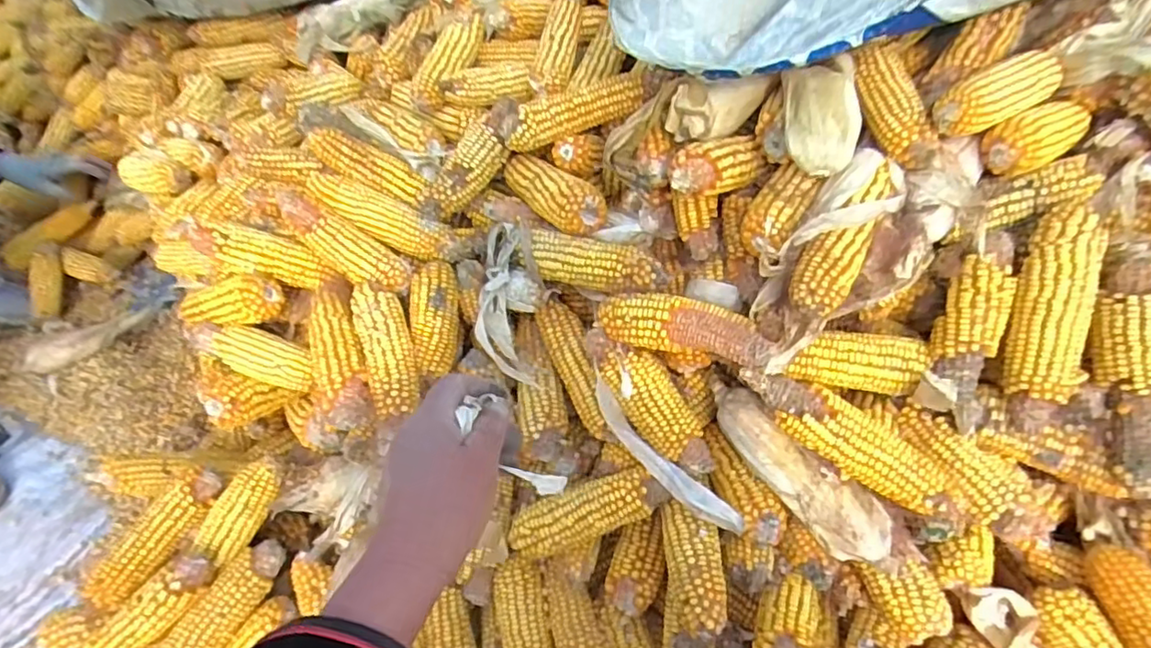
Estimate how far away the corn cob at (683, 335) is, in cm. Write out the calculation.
Edges: (596, 310), (772, 344)
True span ≈ 16.0 cm
Span in pixels = √((772 − 596)² + (344 − 310)²) = 179 px
Focal length ≈ 620 px
Distance = focal length × true span / span in pixels = 620 × 16.0 / 179 = 55.4 cm
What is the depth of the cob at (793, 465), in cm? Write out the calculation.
Edges: (716, 389), (886, 559)
True span ≈ 21.5 cm
Span in pixels = √((886 − 716)² + (559 − 389)²) = 240 px
Distance = focal length × true span / span in pixels = 620 × 21.5 / 240 = 55.5 cm
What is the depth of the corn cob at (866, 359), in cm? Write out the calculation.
Edges: (800, 350), (926, 369)
True span ≈ 11.4 cm
Span in pixels = √((926 − 800)² + (369 − 350)²) = 127 px
Distance = focal length × true span / span in pixels = 620 × 11.4 / 127 = 55.7 cm
